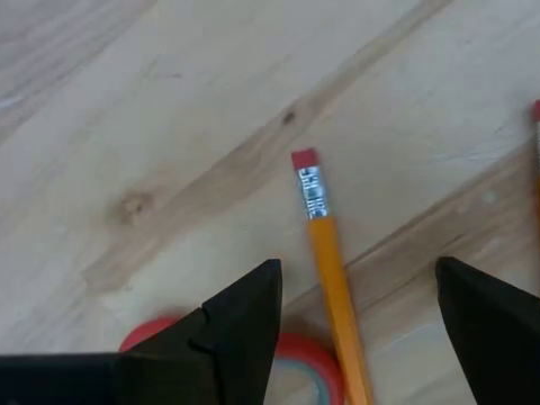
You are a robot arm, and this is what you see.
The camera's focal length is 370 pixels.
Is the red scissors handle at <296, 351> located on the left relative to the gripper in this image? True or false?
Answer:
true
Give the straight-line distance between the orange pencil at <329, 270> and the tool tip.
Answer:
The orange pencil at <329, 270> sits 0.3 in from the gripper's fingertips.
